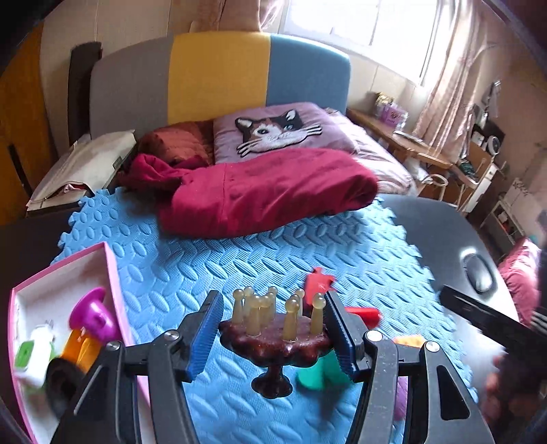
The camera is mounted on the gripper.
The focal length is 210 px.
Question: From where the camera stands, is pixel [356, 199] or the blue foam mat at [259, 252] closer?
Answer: The blue foam mat at [259, 252] is closer.

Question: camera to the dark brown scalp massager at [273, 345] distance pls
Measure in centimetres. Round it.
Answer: Depth: 8cm.

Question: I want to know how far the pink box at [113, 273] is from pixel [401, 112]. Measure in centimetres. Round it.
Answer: About 149cm apart.

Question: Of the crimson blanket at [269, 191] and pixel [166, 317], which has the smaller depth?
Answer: Pixel [166, 317] is in front.

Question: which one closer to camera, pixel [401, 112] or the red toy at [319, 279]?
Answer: The red toy at [319, 279] sits closer.

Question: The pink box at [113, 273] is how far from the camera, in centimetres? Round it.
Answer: Somewhere near 17cm.

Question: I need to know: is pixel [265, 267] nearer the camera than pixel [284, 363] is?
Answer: no

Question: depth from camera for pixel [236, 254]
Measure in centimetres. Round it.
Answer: Depth: 24cm.

